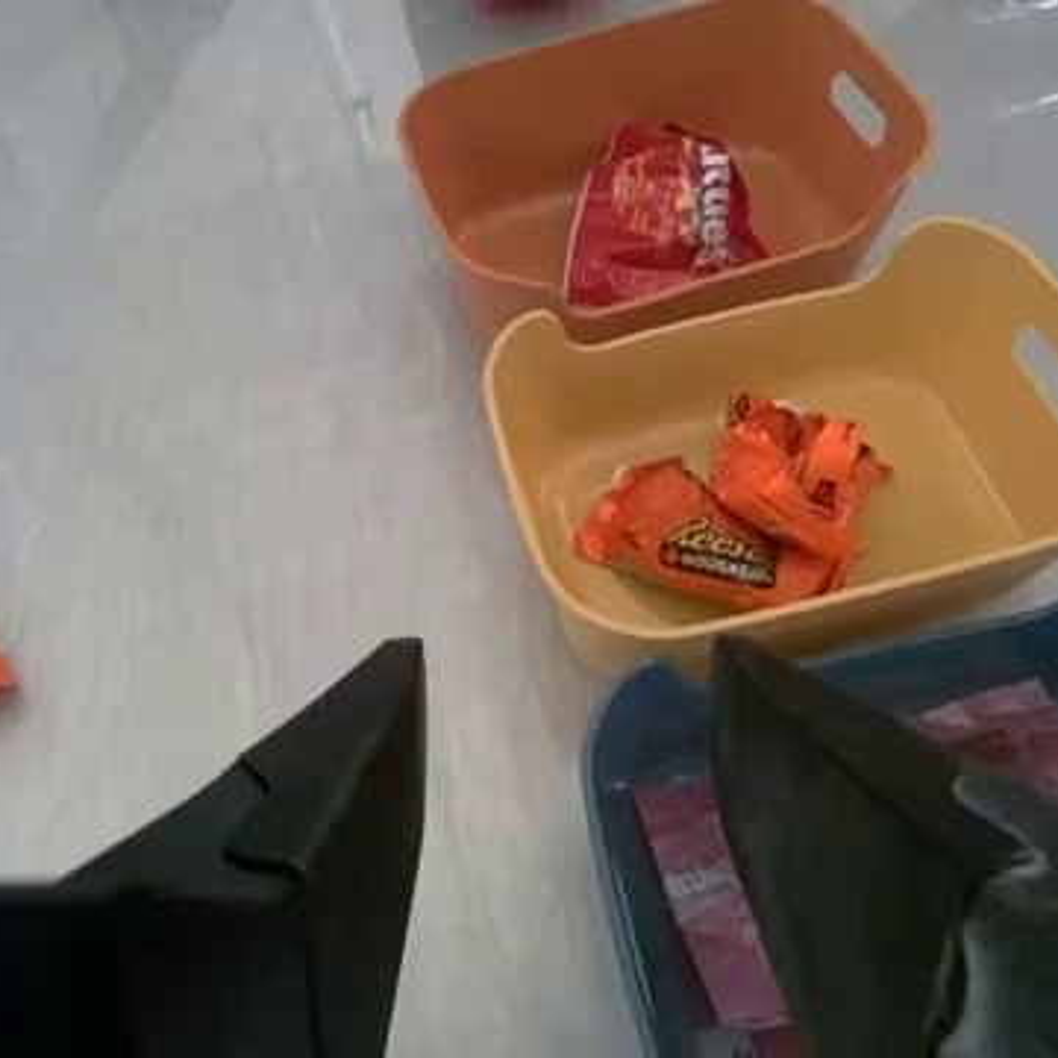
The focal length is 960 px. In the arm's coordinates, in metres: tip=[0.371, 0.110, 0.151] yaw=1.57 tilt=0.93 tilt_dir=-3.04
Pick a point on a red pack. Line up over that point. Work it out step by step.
Red pack: pixel (659, 224)
Going straight down, the gripper lands at: (606, 876)
Error right in the picture ~ 0.031 m
Error up in the picture ~ 0.219 m
Picture right, in the arm's axes = (cos(yaw), sin(yaw)) = (cos(1.57), sin(1.57)) = (0.001, 1.000)
Picture up, in the arm's axes = (-sin(yaw), cos(yaw)) = (-1.000, 0.001)
Move = error right * picture right + error up * picture up = 0.031 * (0.001, 1.000) + 0.219 * (-1.000, 0.001) = (-0.219, 0.031) m
New position = tip + move = (0.371, 0.110) + (-0.219, 0.031) = (0.152, 0.141) m
Distance to move = sqrt((-0.219)**2 + 0.031**2) = 0.221 m
Lined up before moving (within 0.02 m)? 0.221 >= 0.02, so no
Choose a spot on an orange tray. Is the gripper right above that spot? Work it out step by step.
Orange tray: pixel (724, 69)
Going straight down, the gripper lands at: (606, 876)
Error right in the picture ~ 0.059 m
Error up in the picture ~ 0.280 m
Picture right, in the arm's axes = (cos(yaw), sin(yaw)) = (cos(1.57), sin(1.57)) = (0.001, 1.000)
Picture up, in the arm's axes = (-sin(yaw), cos(yaw)) = (-1.000, 0.001)
Move = error right * picture right + error up * picture up = 0.059 * (0.001, 1.000) + 0.280 * (-1.000, 0.001) = (-0.280, 0.059) m
New position = tip + move = (0.371, 0.110) + (-0.280, 0.059) = (0.091, 0.169) m
Distance to move = sqrt((-0.280)**2 + 0.059**2) = 0.286 m
Lined up (within 0.02 m)? 0.286 >= 0.02, so no
